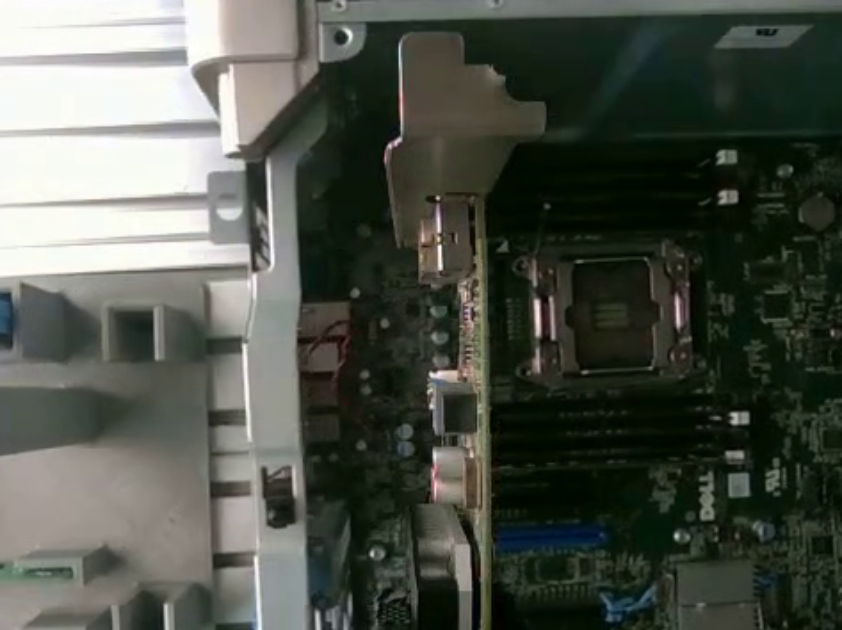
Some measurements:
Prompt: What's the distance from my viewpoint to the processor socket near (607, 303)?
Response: About 37.2 centimeters.

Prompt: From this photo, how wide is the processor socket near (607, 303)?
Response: About 8.4 centimeters.

